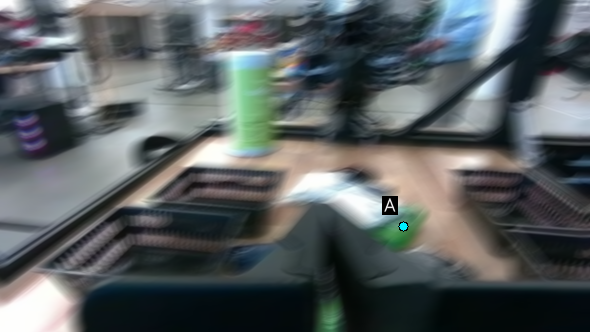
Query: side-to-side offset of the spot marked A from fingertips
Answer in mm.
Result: Right by 123 mm.
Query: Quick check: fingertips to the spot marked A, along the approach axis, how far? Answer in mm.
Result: 232 mm.
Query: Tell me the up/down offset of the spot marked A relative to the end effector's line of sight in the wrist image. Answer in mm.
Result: Down by 140 mm.
